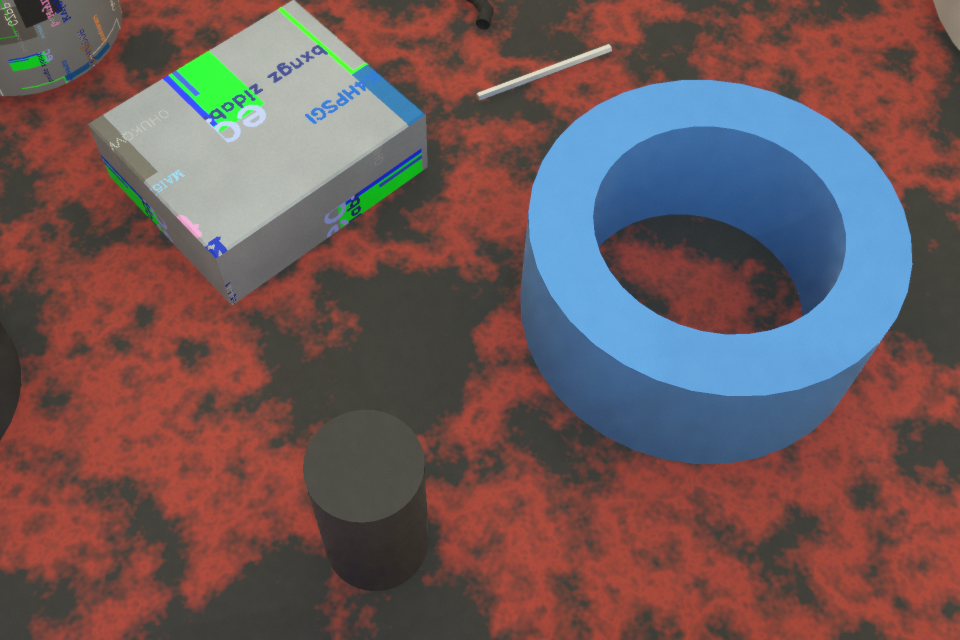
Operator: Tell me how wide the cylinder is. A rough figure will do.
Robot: 3 centimetres
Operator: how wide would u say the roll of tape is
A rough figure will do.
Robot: 11 centimetres
